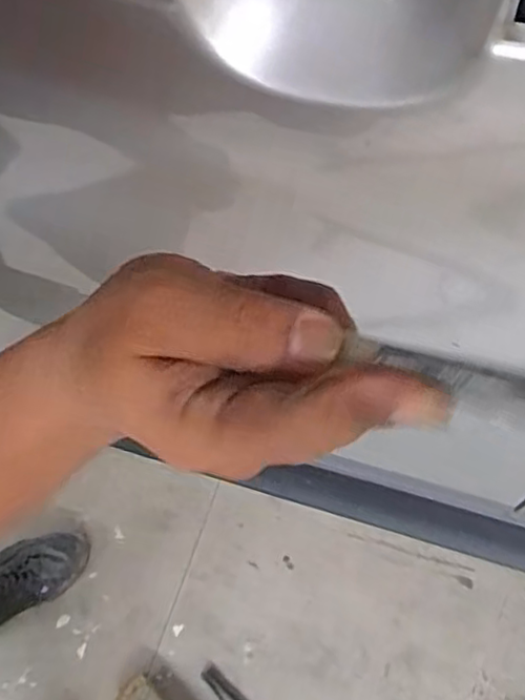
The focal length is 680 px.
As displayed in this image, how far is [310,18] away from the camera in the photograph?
24.6 cm

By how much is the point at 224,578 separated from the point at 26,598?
0.986 ft

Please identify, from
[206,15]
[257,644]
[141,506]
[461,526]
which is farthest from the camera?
[141,506]

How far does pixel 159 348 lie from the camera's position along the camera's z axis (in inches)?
8.52

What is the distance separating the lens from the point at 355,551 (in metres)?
1.082

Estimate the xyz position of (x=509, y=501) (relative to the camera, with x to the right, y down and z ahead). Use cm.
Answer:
(25.7, 15.8, 66.8)

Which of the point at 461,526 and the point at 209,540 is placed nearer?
the point at 461,526

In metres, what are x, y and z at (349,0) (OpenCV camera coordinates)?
(0.030, -0.117, 0.237)

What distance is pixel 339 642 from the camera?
1018 mm

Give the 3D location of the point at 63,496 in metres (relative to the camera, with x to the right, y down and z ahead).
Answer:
(-0.323, 0.245, 1.125)

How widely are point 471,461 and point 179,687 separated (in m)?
0.614

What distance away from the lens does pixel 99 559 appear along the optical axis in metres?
1.113

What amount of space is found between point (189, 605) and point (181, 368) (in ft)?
3.098

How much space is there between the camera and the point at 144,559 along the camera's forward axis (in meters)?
1.105

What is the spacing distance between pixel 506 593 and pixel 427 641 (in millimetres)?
153

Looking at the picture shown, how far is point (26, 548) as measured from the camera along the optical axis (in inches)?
42.35

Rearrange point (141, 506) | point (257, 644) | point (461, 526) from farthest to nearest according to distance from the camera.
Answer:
point (141, 506) > point (257, 644) > point (461, 526)

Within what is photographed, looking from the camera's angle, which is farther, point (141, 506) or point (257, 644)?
point (141, 506)

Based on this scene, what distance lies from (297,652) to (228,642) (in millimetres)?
109

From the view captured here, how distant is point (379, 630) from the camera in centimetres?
102.3

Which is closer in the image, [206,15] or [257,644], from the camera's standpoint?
[206,15]

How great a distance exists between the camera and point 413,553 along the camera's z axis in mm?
1071

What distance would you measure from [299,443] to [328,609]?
938mm
